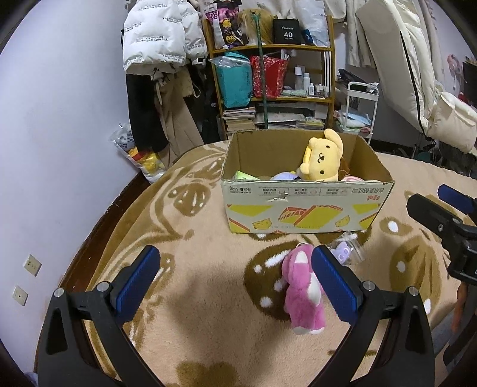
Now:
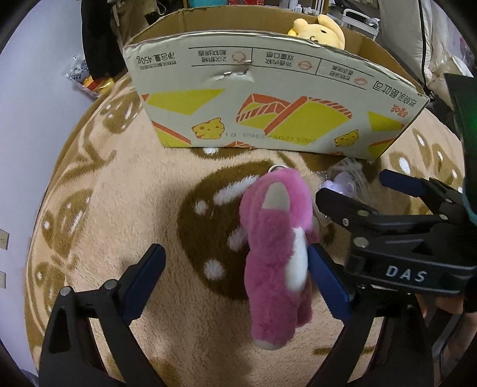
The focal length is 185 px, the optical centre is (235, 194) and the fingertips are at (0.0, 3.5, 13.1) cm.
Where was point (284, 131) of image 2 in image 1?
[304, 223]
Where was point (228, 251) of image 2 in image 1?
[274, 291]
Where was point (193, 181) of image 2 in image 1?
[252, 254]
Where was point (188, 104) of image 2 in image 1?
[252, 211]
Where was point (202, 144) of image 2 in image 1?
[256, 232]
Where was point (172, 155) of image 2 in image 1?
[237, 237]
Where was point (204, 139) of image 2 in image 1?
[258, 229]
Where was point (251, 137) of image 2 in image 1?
[286, 228]
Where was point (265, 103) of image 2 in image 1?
[294, 210]
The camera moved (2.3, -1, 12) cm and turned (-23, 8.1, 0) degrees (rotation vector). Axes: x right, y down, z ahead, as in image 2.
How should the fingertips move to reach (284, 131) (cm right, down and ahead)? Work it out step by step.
Match in image 1: (304, 223)
Lens distortion: too large to triangulate
Depth by eye ≈ 14.6 cm
Right of the camera ≈ 4.1 cm
Down from the camera ≈ -5.3 cm
Offset = (right, down, depth) − fingertips = (4.1, -5.3, 14.6) − (0.0, 3.5, 13.1) = (4.1, -8.8, 1.5) cm
Would closing now pinch that exact spot? no
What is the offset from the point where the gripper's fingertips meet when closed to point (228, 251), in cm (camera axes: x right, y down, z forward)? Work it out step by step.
Match in image 1: (274, 291)
Lens distortion: too large to triangulate
Depth by eye ≈ 13.8 cm
Right of the camera ≈ -0.6 cm
Down from the camera ≈ 4.4 cm
Offset = (right, down, depth) − fingertips = (-0.6, 4.4, 13.8) − (0.0, 3.5, 13.1) = (-0.6, 0.9, 0.7) cm
Would closing now pinch that exact spot? maybe
